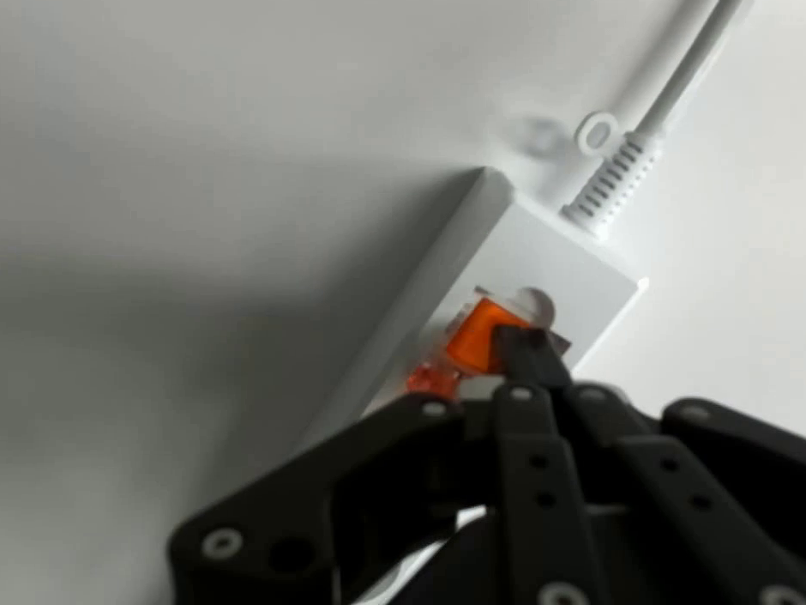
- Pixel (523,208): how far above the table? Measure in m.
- approx. 0.036 metres
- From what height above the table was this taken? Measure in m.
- approx. 0.194 metres
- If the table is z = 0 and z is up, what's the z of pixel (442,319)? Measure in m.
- approx. 0.036 metres
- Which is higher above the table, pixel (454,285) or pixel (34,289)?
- pixel (454,285)
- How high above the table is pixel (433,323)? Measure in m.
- approx. 0.036 metres
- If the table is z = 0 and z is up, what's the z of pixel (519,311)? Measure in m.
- approx. 0.036 metres
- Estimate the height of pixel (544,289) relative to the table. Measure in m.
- approx. 0.036 metres
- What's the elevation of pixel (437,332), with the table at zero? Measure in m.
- approx. 0.036 metres
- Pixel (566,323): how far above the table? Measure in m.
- approx. 0.036 metres
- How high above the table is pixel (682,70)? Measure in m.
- approx. 0.000 metres
